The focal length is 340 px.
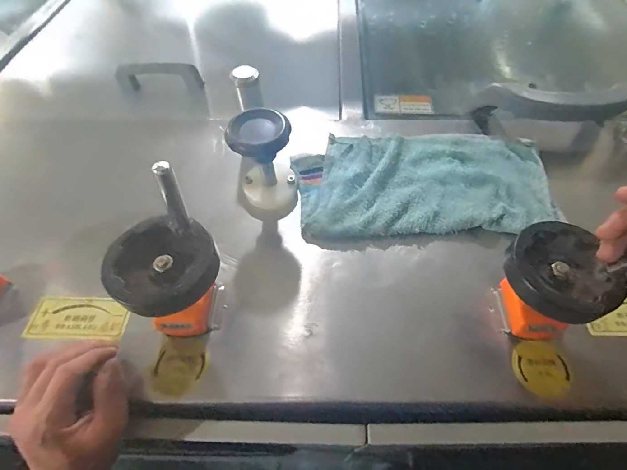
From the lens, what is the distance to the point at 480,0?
0.846 metres

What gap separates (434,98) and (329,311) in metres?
0.433

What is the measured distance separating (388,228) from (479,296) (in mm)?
134

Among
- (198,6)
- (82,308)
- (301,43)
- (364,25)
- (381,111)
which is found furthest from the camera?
(198,6)

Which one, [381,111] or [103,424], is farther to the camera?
[381,111]

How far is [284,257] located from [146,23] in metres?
1.187

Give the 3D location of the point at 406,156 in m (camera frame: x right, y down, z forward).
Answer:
(0.136, -0.115, 0.500)

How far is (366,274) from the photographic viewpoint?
1.395 ft

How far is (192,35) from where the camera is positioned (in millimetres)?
1334

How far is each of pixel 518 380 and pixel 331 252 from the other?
24.5 cm

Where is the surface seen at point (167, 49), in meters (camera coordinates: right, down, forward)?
(-0.533, -0.679, 1.303)

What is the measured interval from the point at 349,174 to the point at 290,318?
0.213m

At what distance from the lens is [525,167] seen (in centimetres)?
47.3

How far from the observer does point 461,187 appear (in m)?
0.461

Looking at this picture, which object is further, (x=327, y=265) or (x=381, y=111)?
(x=381, y=111)

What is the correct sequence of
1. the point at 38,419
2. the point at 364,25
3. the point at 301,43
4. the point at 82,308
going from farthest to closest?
1. the point at 301,43
2. the point at 364,25
3. the point at 82,308
4. the point at 38,419

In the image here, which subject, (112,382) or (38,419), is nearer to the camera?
(38,419)

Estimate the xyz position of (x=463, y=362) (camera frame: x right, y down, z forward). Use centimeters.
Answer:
(17.0, 14.4, 37.5)

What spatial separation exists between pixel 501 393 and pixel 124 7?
139.8 centimetres

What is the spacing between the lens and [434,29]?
2.411ft

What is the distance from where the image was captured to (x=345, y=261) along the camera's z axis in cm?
42.5

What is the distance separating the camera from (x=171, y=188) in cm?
30.6

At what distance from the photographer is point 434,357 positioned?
1.282 feet
